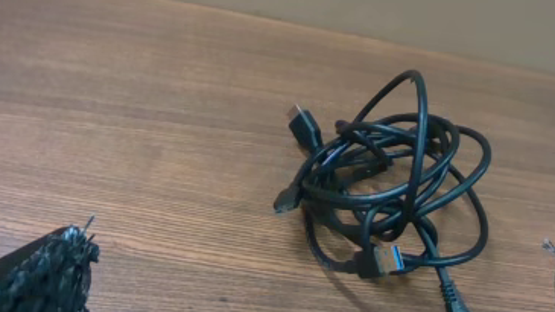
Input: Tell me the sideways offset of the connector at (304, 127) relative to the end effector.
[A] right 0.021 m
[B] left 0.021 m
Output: B
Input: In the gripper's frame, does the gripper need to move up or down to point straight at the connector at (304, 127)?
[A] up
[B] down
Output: B
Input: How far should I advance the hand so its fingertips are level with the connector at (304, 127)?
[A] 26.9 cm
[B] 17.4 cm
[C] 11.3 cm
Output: A
